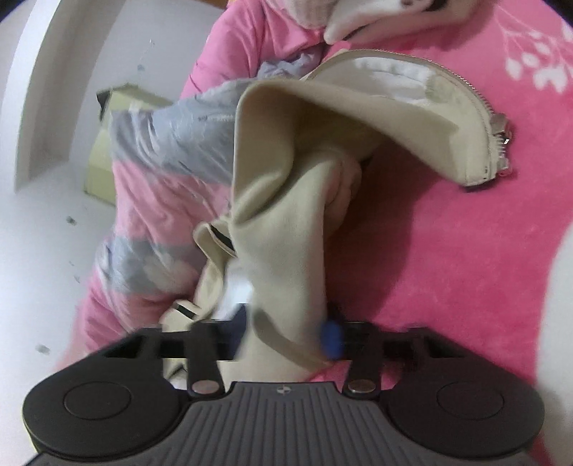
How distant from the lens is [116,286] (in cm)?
54.2

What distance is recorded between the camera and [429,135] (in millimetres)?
99

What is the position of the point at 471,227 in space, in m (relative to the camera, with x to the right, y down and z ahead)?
(0.078, -0.008, 0.093)

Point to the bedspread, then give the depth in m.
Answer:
[448,269], 0.097 m

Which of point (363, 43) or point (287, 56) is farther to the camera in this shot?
point (287, 56)

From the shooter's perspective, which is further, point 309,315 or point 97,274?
point 97,274

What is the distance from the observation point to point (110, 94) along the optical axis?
1558 millimetres

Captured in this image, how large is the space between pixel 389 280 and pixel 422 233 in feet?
0.095

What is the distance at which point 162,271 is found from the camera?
0.556m

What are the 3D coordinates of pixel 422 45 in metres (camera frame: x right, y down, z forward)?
(0.123, -0.181, 0.165)

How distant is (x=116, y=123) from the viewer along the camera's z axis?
1.723 ft

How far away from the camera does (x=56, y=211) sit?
5.456 ft

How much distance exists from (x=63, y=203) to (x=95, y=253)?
680 mm

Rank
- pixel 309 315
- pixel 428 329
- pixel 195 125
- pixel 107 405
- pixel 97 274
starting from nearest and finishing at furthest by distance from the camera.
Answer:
pixel 107 405 → pixel 428 329 → pixel 309 315 → pixel 195 125 → pixel 97 274

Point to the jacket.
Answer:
(287,229)

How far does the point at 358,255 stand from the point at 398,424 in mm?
117

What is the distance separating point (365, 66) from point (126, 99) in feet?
7.375

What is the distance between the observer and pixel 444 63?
0.436ft

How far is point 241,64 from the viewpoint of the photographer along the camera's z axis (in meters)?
0.477
